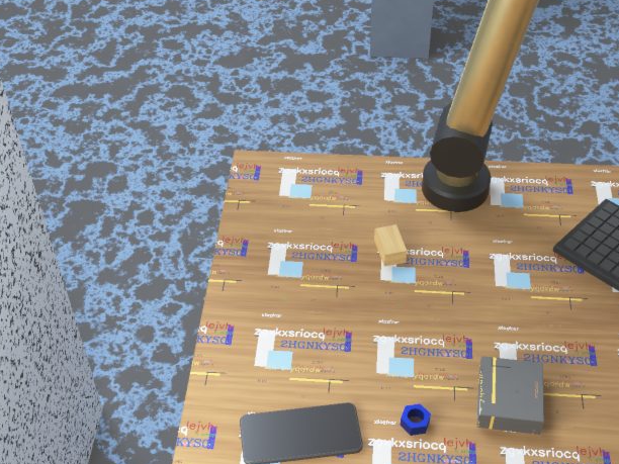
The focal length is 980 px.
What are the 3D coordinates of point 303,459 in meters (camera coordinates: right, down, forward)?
(-0.007, 0.269, 1.156)

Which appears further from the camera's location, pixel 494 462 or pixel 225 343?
pixel 225 343

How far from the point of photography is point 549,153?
2680 millimetres

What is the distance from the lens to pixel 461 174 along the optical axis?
138.7 cm

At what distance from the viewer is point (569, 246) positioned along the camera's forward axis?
1.36 meters

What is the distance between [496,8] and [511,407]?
48.3cm

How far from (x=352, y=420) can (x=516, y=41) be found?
0.51 metres

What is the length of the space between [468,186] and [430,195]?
5.7 centimetres

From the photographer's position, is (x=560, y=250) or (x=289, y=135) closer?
(x=560, y=250)

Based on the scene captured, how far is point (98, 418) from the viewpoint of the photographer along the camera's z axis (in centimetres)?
210.8

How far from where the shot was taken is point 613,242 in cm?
136.8

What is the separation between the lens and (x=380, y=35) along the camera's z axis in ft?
9.61

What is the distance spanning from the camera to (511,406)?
1.17 metres

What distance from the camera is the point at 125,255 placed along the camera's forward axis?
2.45 meters

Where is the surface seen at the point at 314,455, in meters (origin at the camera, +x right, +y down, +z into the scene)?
(0.005, 0.263, 1.154)

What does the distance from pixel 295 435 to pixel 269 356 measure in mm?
128

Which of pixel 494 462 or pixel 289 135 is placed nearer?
pixel 494 462
